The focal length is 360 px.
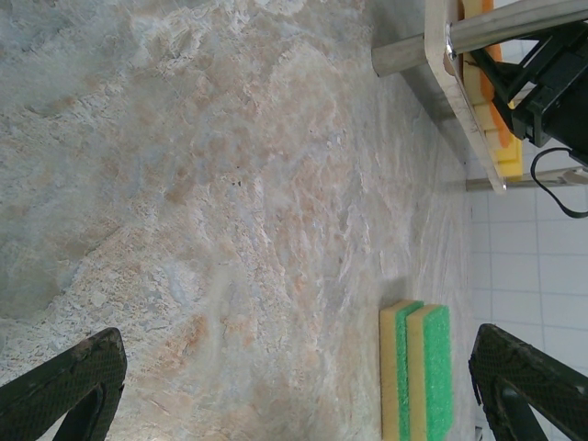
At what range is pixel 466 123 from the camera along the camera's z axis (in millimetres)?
397

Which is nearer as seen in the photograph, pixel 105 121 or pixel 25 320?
pixel 25 320

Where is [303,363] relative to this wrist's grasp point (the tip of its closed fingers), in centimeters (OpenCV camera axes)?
(0.5, 5.3, 12.3)

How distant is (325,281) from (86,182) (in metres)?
0.163

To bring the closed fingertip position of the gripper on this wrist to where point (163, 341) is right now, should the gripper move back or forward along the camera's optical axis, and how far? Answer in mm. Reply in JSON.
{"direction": "forward", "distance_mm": 45}

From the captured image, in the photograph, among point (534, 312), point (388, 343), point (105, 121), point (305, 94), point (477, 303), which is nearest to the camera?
point (105, 121)

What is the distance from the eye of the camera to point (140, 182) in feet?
0.443

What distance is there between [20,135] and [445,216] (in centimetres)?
53.2

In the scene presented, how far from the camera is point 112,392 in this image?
0.292ft

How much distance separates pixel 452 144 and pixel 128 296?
23.57 inches

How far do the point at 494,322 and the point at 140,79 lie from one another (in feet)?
2.693

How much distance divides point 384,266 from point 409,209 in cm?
9.8

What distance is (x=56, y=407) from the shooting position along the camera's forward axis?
6.9 centimetres

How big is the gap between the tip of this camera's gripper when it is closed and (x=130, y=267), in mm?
72

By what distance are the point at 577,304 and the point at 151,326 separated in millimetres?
810

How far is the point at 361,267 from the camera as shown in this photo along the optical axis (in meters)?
0.291

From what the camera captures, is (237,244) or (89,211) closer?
(89,211)

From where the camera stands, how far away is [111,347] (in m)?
0.089

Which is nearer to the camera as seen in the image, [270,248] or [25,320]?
[25,320]

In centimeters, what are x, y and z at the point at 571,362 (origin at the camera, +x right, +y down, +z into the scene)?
(52.5, 26.4, 67.0)

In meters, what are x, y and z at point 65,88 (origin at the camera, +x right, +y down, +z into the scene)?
(-0.073, -0.043, 0.115)

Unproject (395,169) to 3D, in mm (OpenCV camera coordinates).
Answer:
(104, -54, 367)

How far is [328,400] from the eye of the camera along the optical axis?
0.788 ft

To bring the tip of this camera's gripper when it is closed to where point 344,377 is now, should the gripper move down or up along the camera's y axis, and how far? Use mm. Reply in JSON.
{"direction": "down", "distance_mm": 79}

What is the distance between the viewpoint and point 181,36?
0.503 ft

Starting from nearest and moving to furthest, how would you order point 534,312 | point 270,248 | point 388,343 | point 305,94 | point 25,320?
1. point 25,320
2. point 270,248
3. point 305,94
4. point 388,343
5. point 534,312

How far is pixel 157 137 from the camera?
0.142 m
